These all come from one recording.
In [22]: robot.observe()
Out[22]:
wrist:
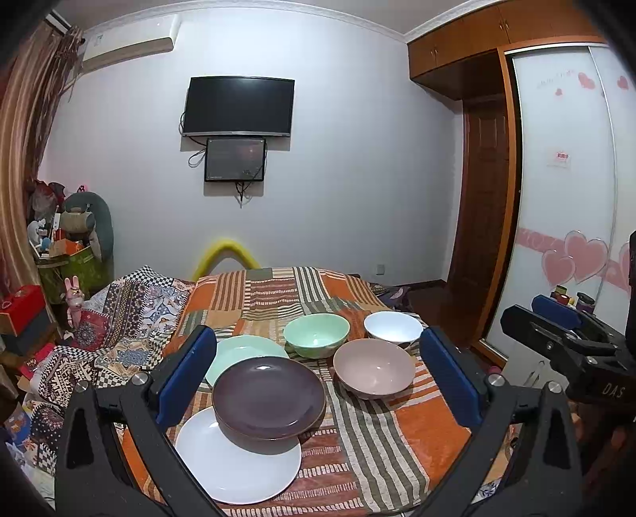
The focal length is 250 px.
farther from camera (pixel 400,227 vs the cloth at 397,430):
Pixel 400,227.
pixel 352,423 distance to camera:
34.0 centimetres.
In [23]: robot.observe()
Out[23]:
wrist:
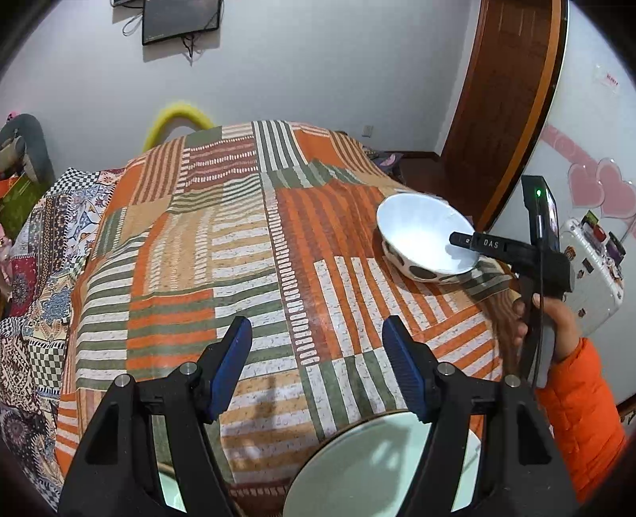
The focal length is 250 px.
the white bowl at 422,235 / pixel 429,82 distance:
190.9 centimetres.
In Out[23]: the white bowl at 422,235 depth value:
33.4 centimetres.
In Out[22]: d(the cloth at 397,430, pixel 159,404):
40.7 centimetres.
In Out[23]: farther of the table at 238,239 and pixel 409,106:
Pixel 409,106.
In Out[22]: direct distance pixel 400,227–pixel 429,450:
198.2 centimetres.
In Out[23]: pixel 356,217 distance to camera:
33.4 centimetres.
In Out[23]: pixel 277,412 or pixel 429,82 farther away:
Pixel 429,82.
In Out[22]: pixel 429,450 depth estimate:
27.5 centimetres.
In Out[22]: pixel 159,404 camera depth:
6.0 centimetres.
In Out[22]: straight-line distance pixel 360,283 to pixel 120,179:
171.7 centimetres.
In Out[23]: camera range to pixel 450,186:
178.4 centimetres.
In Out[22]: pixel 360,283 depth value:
105.0 centimetres.
